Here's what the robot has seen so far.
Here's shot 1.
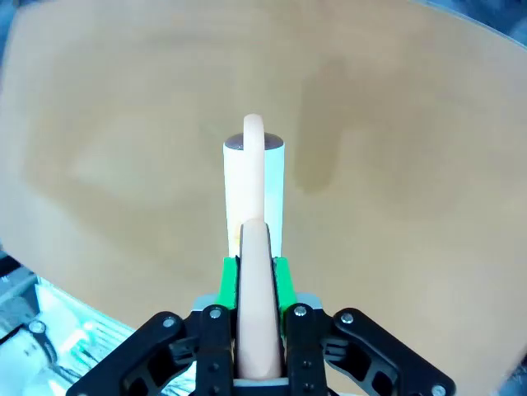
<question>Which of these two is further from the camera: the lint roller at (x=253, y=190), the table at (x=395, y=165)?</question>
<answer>the table</answer>
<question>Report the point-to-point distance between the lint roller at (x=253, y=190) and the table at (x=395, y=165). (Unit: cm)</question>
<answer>21.2 cm</answer>
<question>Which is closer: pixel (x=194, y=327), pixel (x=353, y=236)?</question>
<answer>pixel (x=194, y=327)</answer>
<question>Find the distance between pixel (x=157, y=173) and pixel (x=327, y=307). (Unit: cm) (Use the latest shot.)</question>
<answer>30.2 cm</answer>
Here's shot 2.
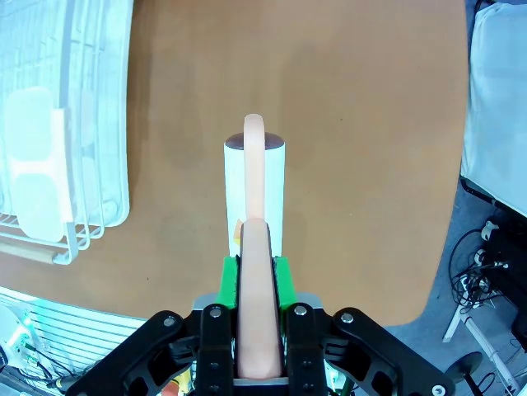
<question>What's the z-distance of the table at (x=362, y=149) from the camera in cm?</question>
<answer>37.5 cm</answer>
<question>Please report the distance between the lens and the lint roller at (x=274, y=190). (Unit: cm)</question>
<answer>22.2 cm</answer>
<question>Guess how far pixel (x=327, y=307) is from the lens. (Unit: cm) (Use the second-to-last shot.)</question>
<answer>39.4 cm</answer>
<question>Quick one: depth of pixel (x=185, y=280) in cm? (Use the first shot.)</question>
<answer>43.2 cm</answer>
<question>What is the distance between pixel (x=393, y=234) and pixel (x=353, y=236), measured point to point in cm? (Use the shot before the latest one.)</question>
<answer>5.3 cm</answer>
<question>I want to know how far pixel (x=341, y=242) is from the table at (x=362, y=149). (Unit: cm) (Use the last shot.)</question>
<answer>13.3 cm</answer>
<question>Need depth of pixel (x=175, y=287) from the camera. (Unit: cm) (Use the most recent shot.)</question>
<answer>43.7 cm</answer>
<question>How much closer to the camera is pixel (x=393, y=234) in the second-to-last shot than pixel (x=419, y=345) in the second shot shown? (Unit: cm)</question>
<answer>120.2 cm</answer>
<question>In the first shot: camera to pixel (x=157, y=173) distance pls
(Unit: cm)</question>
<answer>39.7 cm</answer>
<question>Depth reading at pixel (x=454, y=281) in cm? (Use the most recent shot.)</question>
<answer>141.0 cm</answer>
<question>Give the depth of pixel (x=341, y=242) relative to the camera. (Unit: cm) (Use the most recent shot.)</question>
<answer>41.5 cm</answer>
